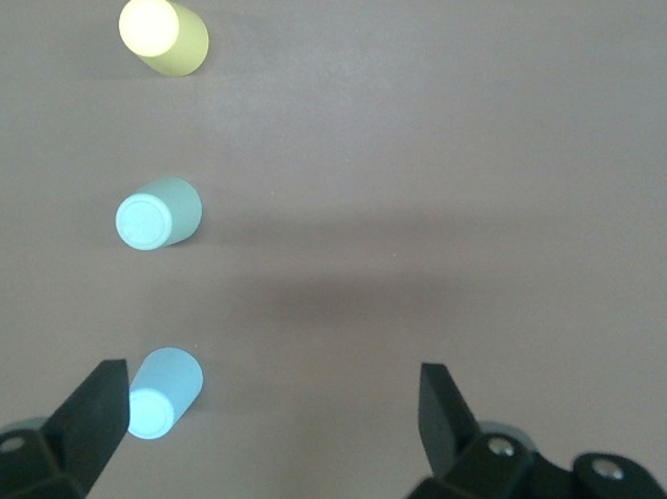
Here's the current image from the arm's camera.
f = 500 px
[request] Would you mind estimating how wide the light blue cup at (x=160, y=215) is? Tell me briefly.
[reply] The physical width of the light blue cup at (x=160, y=215) comes out to 2.6 inches.
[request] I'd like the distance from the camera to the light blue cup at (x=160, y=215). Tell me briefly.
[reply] The distance from the camera to the light blue cup at (x=160, y=215) is 18.9 inches.
